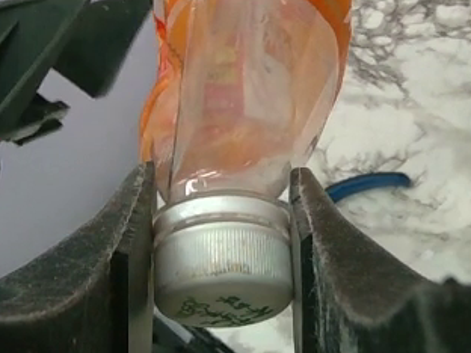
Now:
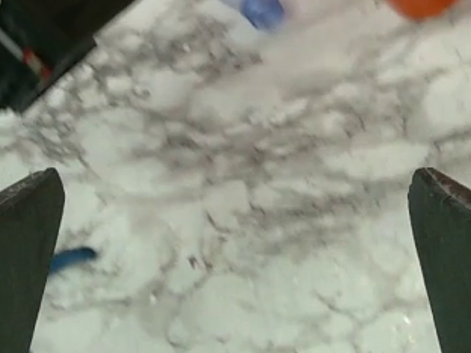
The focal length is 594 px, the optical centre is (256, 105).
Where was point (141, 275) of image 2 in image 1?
[464, 214]
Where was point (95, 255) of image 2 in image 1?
[410, 183]
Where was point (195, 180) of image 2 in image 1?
out of view
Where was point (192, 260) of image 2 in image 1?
out of view
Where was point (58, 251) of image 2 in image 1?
[365, 171]
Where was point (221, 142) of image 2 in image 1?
out of view
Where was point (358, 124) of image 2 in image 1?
out of view
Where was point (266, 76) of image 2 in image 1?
out of view
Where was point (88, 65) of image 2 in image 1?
out of view
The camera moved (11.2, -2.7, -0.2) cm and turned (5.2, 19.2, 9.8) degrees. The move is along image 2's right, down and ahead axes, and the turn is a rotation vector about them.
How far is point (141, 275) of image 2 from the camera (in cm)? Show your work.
In image 1: (464, 214)
Lens distortion: small
Without the rotation = (464, 214) rotated by (-5.2, -19.2, -9.8) degrees = (279, 243)
Parallax in x = 279 - 141 = 138 px
Pixels from centre = 279 - 256 = 23 px
Depth = (focal length · move right - pixels from centre · move ahead) / parallax = (594 · 11.2 - 23 · (-0.2)) / 138 = (6652.8 - (-4.6)) / 138 = 6657.4 / 138 = 48.2 cm
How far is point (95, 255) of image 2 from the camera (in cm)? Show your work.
In image 1: (410, 183)
Lens distortion: small
Without the rotation = (410, 183) rotated by (-5.2, -19.2, -9.8) degrees = (224, 225)
Parallax in x = 224 - 95 = 129 px
Pixels from centre = 224 - 256 = -32 px
Depth = (focal length · move right - pixels from centre · move ahead) / parallax = (594 · 11.2 - (-32) · (-0.2)) / 129 = (6652.8 - 6.4) / 129 = 6646.4 / 129 = 51.5 cm
